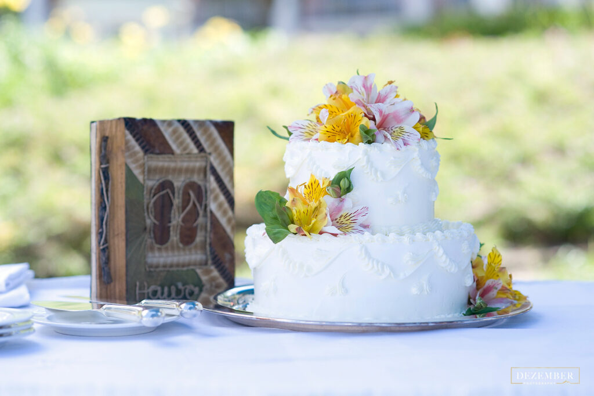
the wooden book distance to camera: 121.8 centimetres
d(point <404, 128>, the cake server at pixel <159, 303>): 34.2 centimetres
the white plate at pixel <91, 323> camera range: 98.2 centimetres
